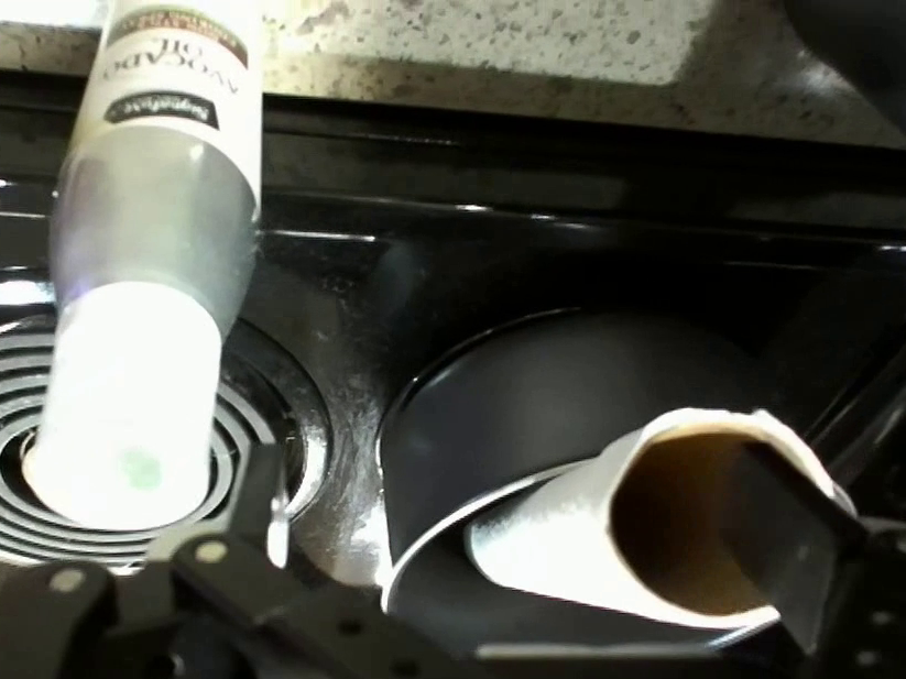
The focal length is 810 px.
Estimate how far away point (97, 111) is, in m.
0.212
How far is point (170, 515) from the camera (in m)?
0.169
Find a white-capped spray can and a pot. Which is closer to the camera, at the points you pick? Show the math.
White-capped spray can: pixel (155, 220), depth ≈ 18.6 cm
Pot: pixel (531, 385), depth ≈ 32.3 cm
Compare the depths: 18.6 < 32.3
Closer: white-capped spray can
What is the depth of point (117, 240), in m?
0.182
